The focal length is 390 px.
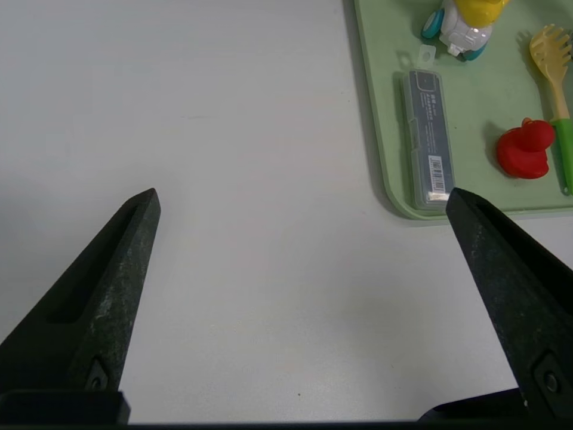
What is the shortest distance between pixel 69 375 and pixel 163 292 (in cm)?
20.9

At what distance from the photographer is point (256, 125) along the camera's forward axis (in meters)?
0.306

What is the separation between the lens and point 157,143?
28.1cm

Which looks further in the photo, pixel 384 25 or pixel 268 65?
pixel 384 25

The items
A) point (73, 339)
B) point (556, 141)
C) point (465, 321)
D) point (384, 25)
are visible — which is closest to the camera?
point (73, 339)

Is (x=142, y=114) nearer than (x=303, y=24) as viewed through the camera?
Yes

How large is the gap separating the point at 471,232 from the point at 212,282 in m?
0.196

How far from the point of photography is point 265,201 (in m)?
0.295

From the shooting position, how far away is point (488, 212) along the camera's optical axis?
0.369 ft

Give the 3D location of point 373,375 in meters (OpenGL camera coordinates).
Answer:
(0.065, -0.121, -0.292)

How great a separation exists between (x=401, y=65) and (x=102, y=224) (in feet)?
0.952

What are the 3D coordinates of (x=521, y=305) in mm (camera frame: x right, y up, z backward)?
(54, -21, -91)

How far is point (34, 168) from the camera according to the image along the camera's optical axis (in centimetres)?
25.5

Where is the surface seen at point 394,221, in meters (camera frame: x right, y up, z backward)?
(0.089, -0.006, -0.323)

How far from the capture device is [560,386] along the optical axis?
0.079 meters

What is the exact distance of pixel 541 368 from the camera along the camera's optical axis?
8.5 cm

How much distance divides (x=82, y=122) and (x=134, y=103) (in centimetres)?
3.9

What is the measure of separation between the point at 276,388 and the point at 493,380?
183 mm

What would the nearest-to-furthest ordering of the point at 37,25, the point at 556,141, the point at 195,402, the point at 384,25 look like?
the point at 195,402
the point at 37,25
the point at 384,25
the point at 556,141

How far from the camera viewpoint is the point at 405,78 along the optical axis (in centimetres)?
34.2

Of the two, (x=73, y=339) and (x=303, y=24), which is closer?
(x=73, y=339)

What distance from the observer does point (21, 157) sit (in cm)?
25.3

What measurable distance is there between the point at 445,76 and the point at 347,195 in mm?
164
